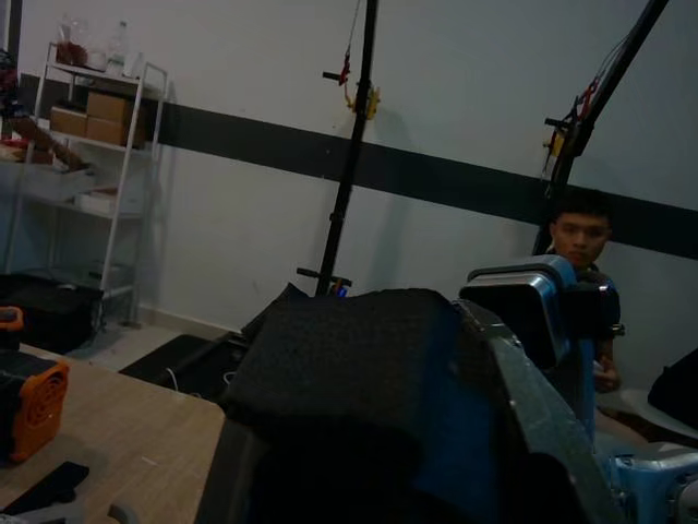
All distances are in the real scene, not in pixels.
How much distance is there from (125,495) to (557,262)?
0.41 meters

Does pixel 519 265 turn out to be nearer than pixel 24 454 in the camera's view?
Yes

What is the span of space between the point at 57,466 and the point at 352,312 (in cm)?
46.8

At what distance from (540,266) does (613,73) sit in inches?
56.54

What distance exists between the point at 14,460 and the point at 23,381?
0.239 ft

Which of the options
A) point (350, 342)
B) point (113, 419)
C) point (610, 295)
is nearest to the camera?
point (350, 342)

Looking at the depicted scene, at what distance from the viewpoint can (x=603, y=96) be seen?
135.5cm

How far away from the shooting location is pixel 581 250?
139.4cm

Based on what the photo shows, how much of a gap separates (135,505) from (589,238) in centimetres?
140.0

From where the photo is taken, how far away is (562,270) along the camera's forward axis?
197mm

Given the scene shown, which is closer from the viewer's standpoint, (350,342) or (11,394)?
(350,342)

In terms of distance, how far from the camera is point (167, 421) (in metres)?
0.51

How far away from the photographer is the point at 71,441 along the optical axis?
440 mm

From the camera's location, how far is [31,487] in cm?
37.8

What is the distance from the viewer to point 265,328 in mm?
74

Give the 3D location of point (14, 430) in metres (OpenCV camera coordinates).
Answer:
(-0.298, 0.151, 0.388)

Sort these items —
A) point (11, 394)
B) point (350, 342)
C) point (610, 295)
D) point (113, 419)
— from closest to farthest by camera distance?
point (350, 342) < point (610, 295) < point (11, 394) < point (113, 419)

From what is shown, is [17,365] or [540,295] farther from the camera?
[17,365]

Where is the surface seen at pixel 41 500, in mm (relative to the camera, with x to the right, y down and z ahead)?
(-255, 198, 362)

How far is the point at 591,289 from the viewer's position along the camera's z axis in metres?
0.18

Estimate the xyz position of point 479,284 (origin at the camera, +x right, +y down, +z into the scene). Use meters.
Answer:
(0.058, 0.011, 0.203)

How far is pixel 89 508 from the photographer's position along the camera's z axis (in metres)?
0.37

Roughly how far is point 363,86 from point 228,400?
1.59 metres
